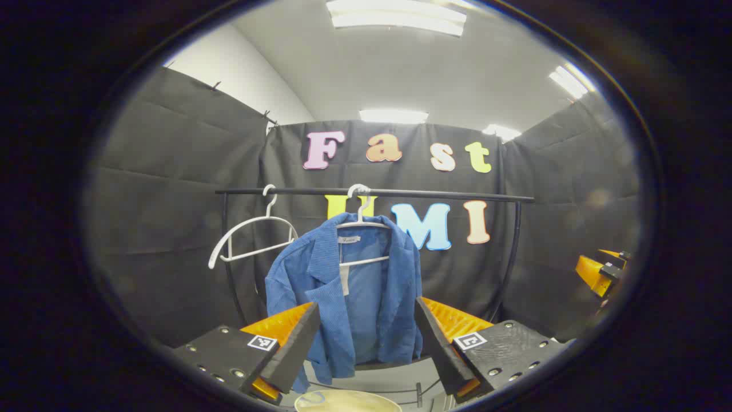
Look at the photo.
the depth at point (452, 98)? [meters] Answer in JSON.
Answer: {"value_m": 2.048}
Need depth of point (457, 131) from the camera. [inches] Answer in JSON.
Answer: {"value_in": 54.1}
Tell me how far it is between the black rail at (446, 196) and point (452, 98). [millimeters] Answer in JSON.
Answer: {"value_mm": 2595}
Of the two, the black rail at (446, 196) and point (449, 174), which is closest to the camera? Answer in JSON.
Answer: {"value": "black rail at (446, 196)"}
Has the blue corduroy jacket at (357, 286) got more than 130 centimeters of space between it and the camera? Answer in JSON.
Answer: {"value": false}
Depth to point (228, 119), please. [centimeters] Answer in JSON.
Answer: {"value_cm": 96.9}
